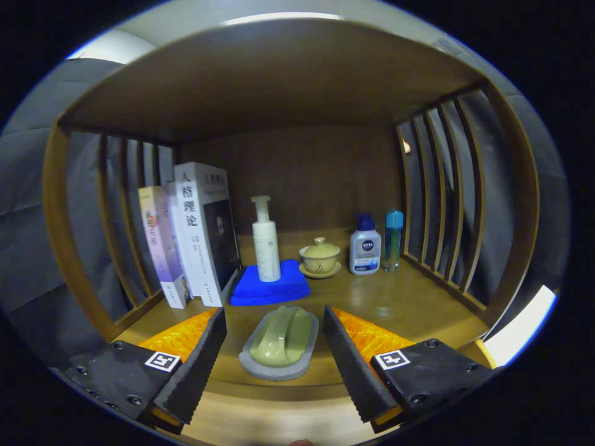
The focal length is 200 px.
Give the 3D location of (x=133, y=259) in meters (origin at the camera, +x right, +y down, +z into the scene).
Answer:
(-0.278, 0.069, 0.258)

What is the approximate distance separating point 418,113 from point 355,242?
33.5 centimetres

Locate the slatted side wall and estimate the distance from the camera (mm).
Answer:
(118, 217), 235 mm

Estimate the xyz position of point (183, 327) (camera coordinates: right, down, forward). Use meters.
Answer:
(-0.070, 0.075, 0.095)

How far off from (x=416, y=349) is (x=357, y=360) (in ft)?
0.099

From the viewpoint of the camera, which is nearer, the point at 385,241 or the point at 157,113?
the point at 157,113

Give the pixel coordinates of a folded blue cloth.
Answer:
[266,288]

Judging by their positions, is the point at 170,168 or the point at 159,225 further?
the point at 170,168

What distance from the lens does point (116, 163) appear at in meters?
0.217

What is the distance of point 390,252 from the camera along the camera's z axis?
381 millimetres

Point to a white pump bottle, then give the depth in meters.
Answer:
(265, 244), 0.348 meters

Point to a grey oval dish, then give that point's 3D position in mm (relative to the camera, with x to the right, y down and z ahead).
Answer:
[271,371], at (-20, 163, 142)

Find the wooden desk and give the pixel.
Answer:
(403,303)

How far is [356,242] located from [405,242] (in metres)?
0.167

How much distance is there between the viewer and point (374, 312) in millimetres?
257

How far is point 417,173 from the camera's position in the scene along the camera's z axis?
0.390 m

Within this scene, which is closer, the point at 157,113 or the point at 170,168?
the point at 157,113

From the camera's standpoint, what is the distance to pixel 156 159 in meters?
0.324

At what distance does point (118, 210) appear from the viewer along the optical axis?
23.5cm

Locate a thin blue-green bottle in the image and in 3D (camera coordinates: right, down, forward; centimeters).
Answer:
(392, 240), at (19.1, 3.8, 37.3)

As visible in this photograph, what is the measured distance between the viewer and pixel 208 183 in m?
0.304

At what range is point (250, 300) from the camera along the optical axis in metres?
0.299

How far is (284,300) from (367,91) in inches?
15.81
